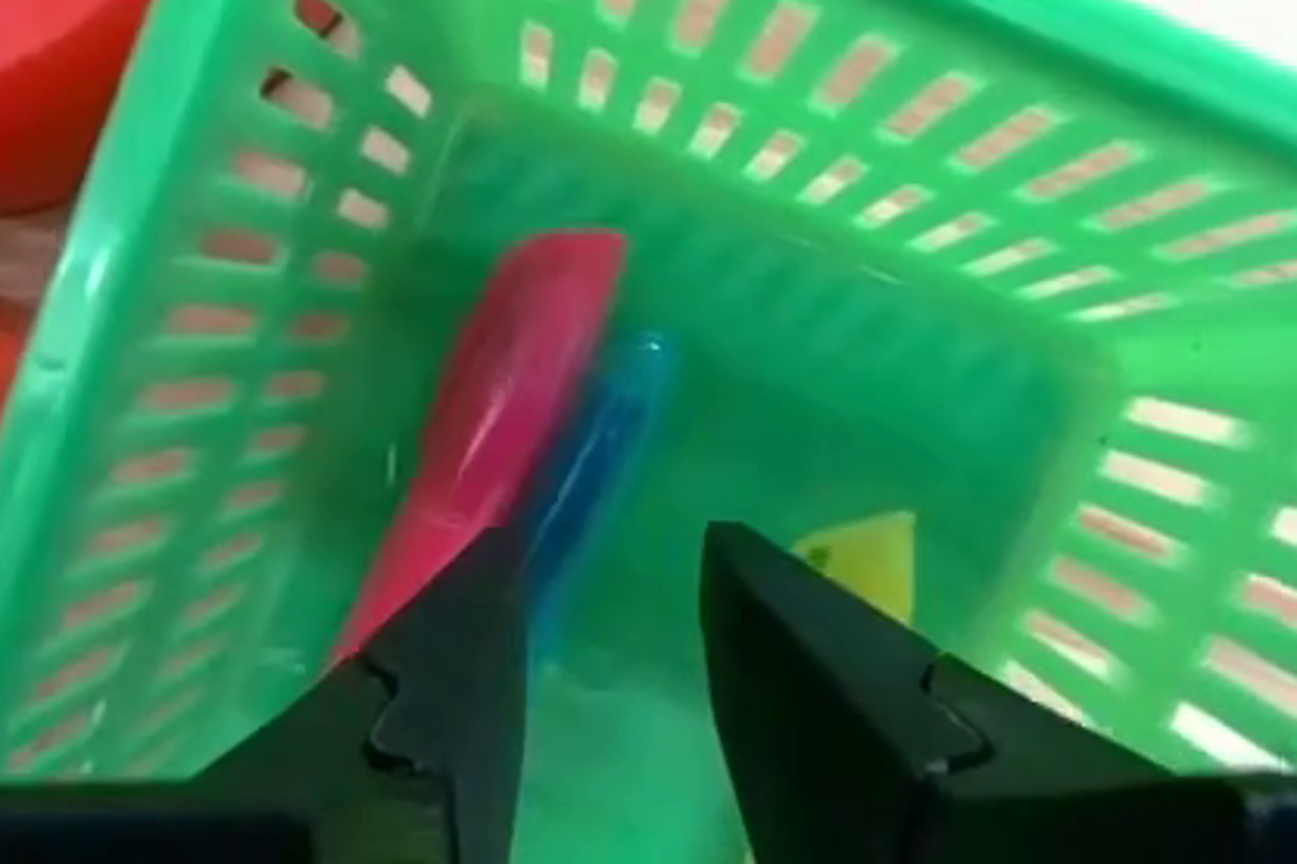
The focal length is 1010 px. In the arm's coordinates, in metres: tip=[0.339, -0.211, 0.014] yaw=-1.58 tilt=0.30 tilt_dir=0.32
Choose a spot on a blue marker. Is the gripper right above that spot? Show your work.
Blue marker: at (600, 453)
Where the gripper would land: (628, 519)
Offset right in the picture: about -0.004 m
Offset up in the picture: about 0.009 m
Picture right, in the arm's axes = (cos(yaw), sin(yaw)) = (cos(-1.58), sin(-1.58)) = (-0.009, -1.000)
Picture up, in the arm's axes = (-sin(yaw), cos(yaw)) = (1.000, -0.009)
Move = offset right * picture right + offset up * picture up = -0.004 * (-0.009, -1.000) + 0.009 * (1.000, -0.009) = (0.009, 0.004) m
New position = tip + move = (0.339, -0.211) + (0.009, 0.004) = (0.348, -0.207) m
Length of the move = sqrt(0.009^2 + 0.004^2) = 0.010 m
Lined up (within 0.02 m)? 0.010 < 0.02, so yes
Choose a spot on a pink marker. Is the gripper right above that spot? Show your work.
Pink marker: at (506, 407)
Where the gripper would land: (628, 519)
Offset right in the picture: about -0.014 m
Offset up in the picture: about 0.015 m
Picture right, in the arm's axes = (cos(yaw), sin(yaw)) = (cos(-1.58), sin(-1.58)) = (-0.009, -1.000)
Picture up, in the arm's axes = (-sin(yaw), cos(yaw)) = (1.000, -0.009)
Move = offset right * picture right + offset up * picture up = -0.014 * (-0.009, -1.000) + 0.015 * (1.000, -0.009) = (0.015, 0.014) m
New position = tip + move = (0.339, -0.211) + (0.015, 0.014) = (0.354, -0.197) m
Length of the move = sqrt(0.015^2 + 0.014^2) = 0.021 m
Lined up (within 0.02 m)? 0.021 >= 0.02, so no
